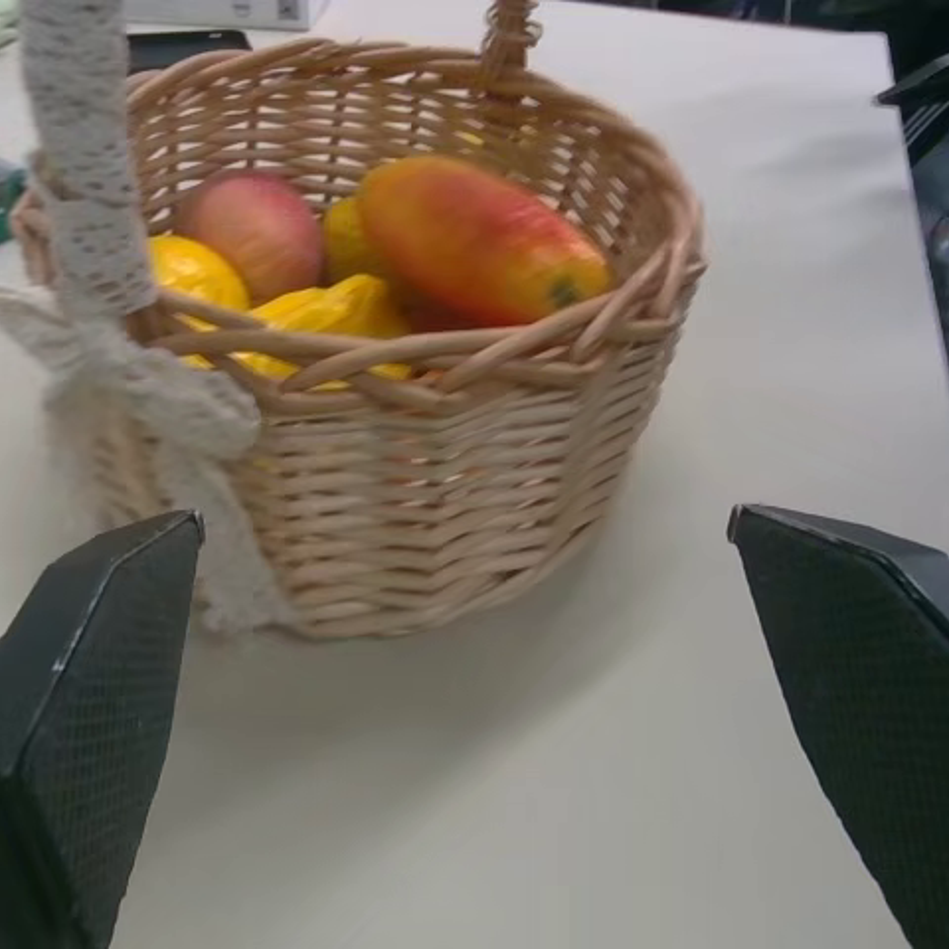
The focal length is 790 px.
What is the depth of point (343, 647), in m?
0.239
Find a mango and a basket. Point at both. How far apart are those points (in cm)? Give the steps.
Mango: pixel (479, 246), depth ~ 23.6 cm
Basket: pixel (400, 505), depth ~ 18.9 cm
Offset across the image ~ 8.1 cm
Depth offset = 23.6 - 18.9 = 4.7 cm
Straight-line distance = sqrt(offset across the image**2 + depth offset**2) = sqrt(8.1**2 + 4.7**2) = 9.4 cm
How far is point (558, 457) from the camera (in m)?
0.200
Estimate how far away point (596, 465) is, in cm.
22.1
